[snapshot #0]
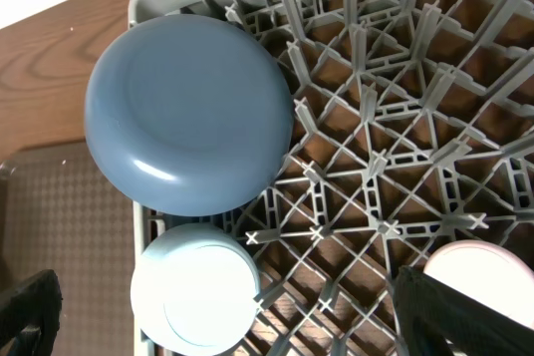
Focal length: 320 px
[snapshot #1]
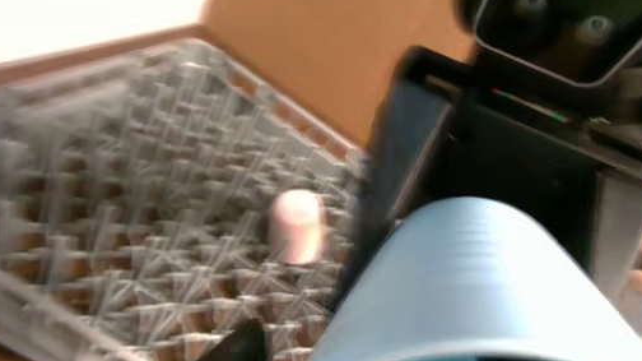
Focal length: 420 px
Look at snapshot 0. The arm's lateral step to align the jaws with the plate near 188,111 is 35 millimetres to the left.
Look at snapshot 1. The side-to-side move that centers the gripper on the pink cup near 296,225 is 101 millimetres to the left.
